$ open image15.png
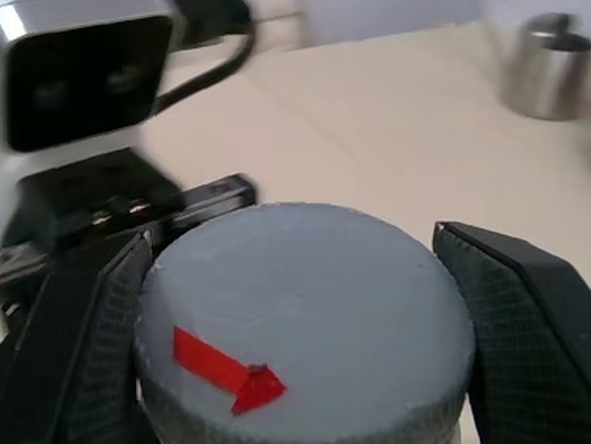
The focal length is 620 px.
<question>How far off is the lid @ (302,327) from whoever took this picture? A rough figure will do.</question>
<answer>8cm</answer>
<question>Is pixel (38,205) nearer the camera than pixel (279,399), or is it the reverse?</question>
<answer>pixel (279,399)</answer>
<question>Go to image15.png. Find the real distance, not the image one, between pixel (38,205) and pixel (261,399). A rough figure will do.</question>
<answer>10cm</answer>
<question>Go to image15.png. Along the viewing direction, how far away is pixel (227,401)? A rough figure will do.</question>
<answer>7cm</answer>
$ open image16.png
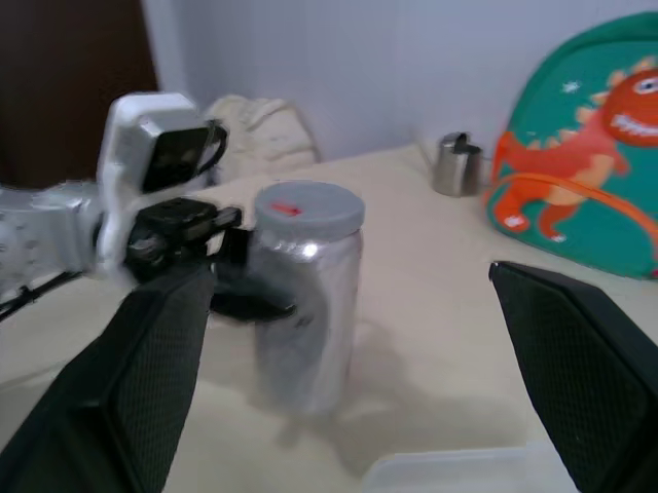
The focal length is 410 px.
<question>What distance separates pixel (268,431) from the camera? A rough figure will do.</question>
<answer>29cm</answer>
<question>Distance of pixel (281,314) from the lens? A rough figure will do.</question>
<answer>22cm</answer>
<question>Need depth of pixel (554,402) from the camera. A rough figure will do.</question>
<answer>8cm</answer>
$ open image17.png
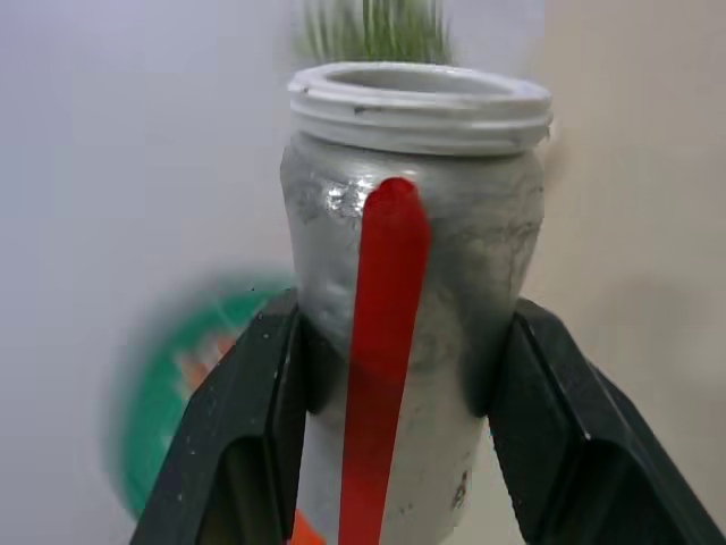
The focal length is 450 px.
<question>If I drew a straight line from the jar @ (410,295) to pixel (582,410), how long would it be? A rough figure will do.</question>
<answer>3cm</answer>
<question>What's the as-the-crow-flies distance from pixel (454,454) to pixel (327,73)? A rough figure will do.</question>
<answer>8cm</answer>
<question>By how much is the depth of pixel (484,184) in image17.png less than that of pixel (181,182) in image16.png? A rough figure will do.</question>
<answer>18cm</answer>
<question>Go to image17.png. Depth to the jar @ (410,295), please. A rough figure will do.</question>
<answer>7cm</answer>
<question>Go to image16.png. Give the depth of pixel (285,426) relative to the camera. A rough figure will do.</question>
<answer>29cm</answer>
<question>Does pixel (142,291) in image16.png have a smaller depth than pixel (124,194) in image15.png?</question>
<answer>yes</answer>
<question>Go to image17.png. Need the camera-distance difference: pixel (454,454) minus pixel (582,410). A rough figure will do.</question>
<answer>3cm</answer>
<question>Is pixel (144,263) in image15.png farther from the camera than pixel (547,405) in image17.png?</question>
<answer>yes</answer>
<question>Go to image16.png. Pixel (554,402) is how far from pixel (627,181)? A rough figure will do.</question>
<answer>46cm</answer>
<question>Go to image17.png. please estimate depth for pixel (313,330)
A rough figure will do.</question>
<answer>8cm</answer>
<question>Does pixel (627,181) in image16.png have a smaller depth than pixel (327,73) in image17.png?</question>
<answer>no</answer>
